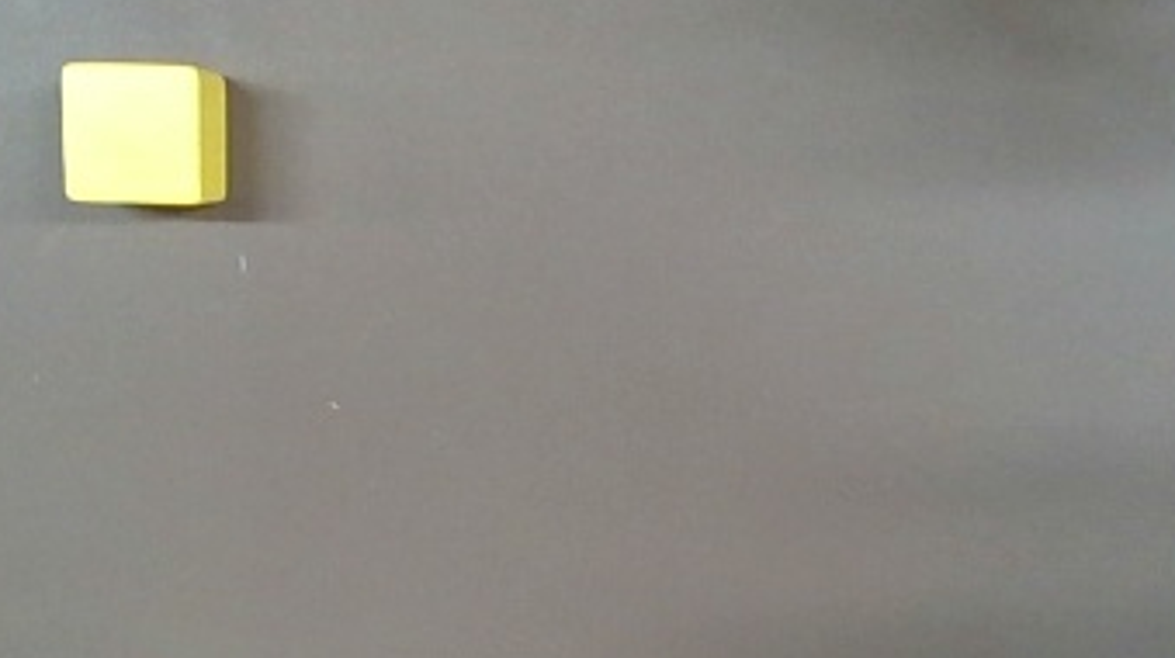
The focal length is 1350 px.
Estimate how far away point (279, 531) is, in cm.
56.0
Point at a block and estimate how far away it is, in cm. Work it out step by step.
Position in the image: (140, 126)
Opposite edges: (145, 64), (145, 206)
Size in the image = 206 - 64 = 142 px
Real size ≈ 4.9 cm
Depth = focal length * real size / size in the image = 1350 * 4.9 / 142 = 46.6 cm
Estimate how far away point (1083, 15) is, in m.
0.521
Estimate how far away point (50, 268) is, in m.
0.539
